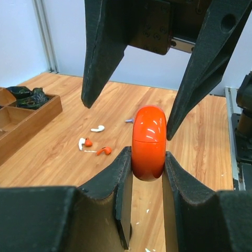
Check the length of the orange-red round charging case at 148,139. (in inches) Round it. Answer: 2 inches
